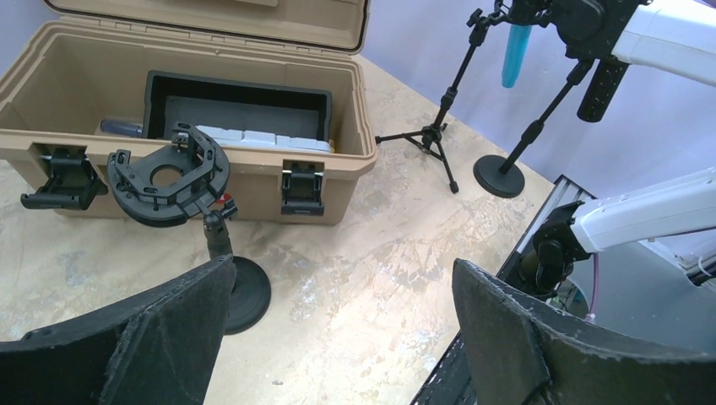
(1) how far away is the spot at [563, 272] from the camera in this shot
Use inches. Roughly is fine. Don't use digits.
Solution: Twenty-one inches
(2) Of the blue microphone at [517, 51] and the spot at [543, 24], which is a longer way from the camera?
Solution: The blue microphone at [517, 51]
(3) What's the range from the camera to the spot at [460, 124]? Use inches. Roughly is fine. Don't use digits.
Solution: Thirty-three inches
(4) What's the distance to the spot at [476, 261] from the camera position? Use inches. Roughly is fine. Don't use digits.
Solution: Twenty-four inches
